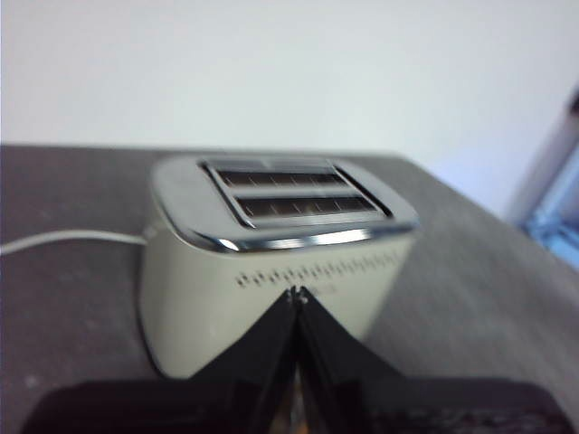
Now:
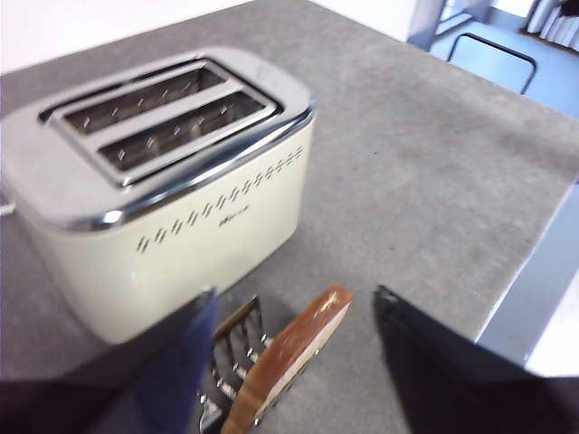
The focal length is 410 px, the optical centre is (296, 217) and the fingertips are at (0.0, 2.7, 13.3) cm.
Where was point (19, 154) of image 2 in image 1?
[178, 182]
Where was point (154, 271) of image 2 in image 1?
[238, 308]
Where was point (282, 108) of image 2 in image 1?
[390, 217]
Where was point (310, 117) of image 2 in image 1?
[412, 233]
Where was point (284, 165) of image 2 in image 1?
[377, 266]
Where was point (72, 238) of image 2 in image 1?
[192, 251]
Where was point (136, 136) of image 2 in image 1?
[264, 200]
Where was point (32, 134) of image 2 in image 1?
[190, 173]
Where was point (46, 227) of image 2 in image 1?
[175, 236]
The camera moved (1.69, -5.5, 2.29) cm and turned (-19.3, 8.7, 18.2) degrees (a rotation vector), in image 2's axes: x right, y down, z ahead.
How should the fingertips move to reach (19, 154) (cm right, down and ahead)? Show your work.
Same point in image 1: (178, 182)
Lens distortion: small
Corrected for the turn = (178, 182) rotated by (19.3, -8.7, -18.2) degrees = (66, 85)
Shift in y = 85 − 154 = -69 px
Pixels from centre = 85 − 217 = -132 px
Depth = (focal length × move down − pixels from centre × move ahead) ÷ shift = (410 × (-5.5) − (-132) × 2.29) ÷ (-69) = (-2255 − (-302.28)) ÷ (-69) = -1952.72 ÷ (-69) = 28.3 cm
Right of the camera = (x − centre x) × depth ÷ focal length = (19 − 296) × 28.3 ÷ 410 = -19.1 cm
Down from the camera = (y − centre y) × depth ÷ focal length = (154 − 217) × 28.3 ÷ 410 = -4.3 cm
Offset = (right, down, depth) − fingertips = (-19.1, -4.3, 28.3) − (0.0, 2.7, 13.3) = (-19.1, -7.0, 15.0) cm
Between the fingers? no
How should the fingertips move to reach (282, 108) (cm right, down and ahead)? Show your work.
Same point in image 1: (390, 217)
Lens distortion: small
Corrected for the turn = (390, 217) rotated by (19.3, -8.7, -18.2) degrees = (303, 56)
Shift in y = 56 − 108 = -52 px
Pixels from centre = 56 − 217 = -161 px
Depth = (focal length × move down − pixels from centre × move ahead) ÷ shift = (410 × (-5.5) − (-161) × 2.29) ÷ (-52) = (-2255 − (-368.69)) ÷ (-52) = -1886.31 ÷ (-52) = 36.3 cm
Right of the camera = (x − centre x) × depth ÷ focal length = (282 − 296) × 36.3 ÷ 410 = -1.2 cm
Down from the camera = (y − centre y) × depth ÷ focal length = (108 − 217) × 36.3 ÷ 410 = -9.7 cm
Offset = (right, down, depth) − fingertips = (-1.2, -9.7, 36.3) − (0.0, 2.7, 13.3) = (-1.2, -12.4, 23.0) cm
Between the fingers? no
